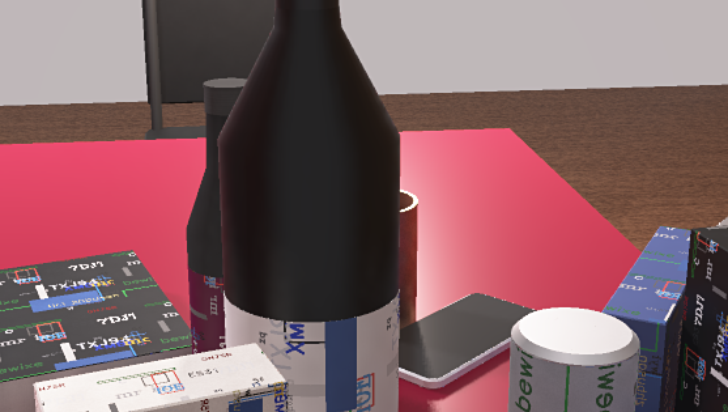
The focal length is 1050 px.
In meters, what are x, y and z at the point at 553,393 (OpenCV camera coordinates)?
(0.096, 0.094, 0.538)

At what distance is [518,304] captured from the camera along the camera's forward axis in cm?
89.8

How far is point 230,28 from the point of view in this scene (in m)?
2.566

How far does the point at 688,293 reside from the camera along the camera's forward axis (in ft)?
2.085

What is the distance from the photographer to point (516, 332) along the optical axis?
1.834 ft

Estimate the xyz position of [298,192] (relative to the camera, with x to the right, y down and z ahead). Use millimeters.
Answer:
(-29, -6, 468)

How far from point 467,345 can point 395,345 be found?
0.287 metres

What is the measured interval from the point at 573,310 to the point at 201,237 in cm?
22.5

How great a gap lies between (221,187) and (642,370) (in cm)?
30.2

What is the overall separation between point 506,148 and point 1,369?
2.695 ft

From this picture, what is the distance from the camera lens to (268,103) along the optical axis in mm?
472

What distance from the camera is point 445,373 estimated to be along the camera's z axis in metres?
0.759

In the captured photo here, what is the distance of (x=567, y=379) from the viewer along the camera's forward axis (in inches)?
20.99

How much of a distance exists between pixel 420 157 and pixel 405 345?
565mm

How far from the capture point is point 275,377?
41.0 cm

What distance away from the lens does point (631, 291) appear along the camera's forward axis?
2.243 ft

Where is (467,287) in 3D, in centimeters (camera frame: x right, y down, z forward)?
(9.1, 7.1, 93.3)
